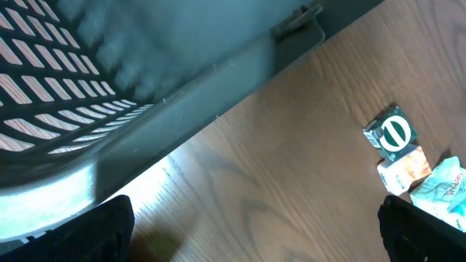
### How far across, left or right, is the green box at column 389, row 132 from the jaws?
right 21 cm

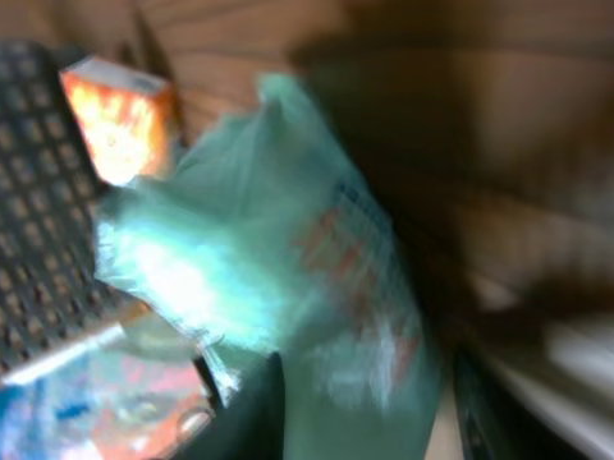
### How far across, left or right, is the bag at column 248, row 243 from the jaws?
left 2 cm

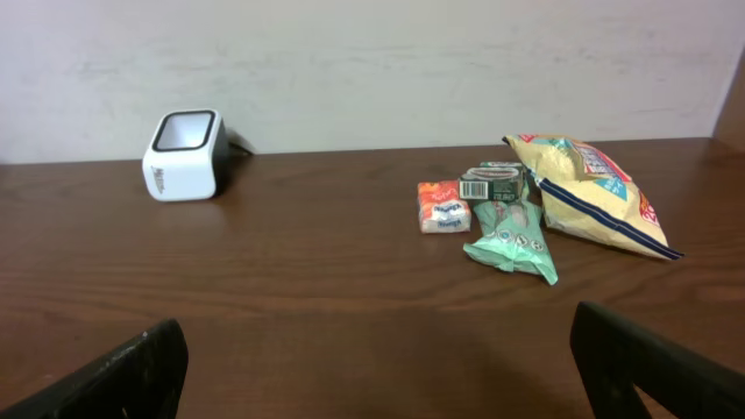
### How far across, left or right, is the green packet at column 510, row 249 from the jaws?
right 13 cm

